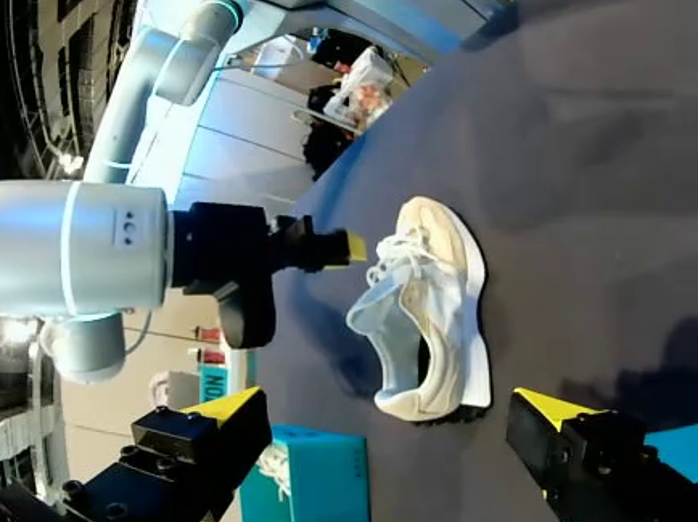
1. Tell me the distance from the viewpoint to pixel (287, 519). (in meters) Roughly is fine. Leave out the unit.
0.68
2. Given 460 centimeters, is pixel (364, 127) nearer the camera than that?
yes
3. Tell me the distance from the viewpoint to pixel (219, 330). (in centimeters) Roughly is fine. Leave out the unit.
208
